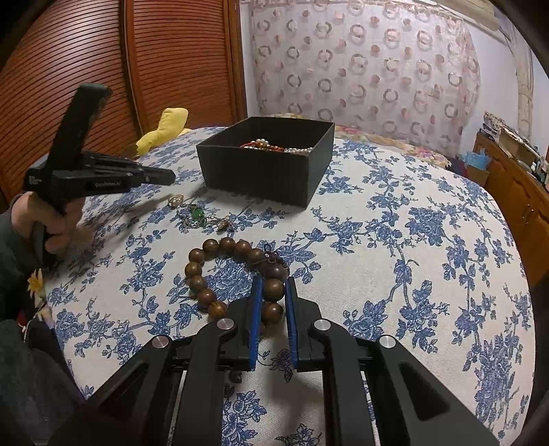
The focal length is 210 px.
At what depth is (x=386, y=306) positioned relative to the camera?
126 millimetres

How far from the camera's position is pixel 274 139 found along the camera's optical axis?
11.61 inches

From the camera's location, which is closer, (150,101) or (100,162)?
(100,162)

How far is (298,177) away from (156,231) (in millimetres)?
153

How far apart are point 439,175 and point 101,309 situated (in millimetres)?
463

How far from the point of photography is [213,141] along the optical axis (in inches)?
9.12

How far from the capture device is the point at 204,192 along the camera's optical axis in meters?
0.24

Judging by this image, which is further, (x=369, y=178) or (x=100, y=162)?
(x=369, y=178)

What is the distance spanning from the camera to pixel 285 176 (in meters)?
0.19

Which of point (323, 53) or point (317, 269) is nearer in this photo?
point (317, 269)

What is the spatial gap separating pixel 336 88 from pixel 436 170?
188.1 centimetres

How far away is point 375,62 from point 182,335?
2.19m

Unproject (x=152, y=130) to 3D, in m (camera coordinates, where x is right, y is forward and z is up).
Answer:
(-0.565, 0.789, 0.474)

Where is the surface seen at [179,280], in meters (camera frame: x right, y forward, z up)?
(-0.075, 0.153, -0.039)

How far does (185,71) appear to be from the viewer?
31.32 inches

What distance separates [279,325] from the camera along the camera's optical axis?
125mm

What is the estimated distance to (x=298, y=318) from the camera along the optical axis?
84 millimetres

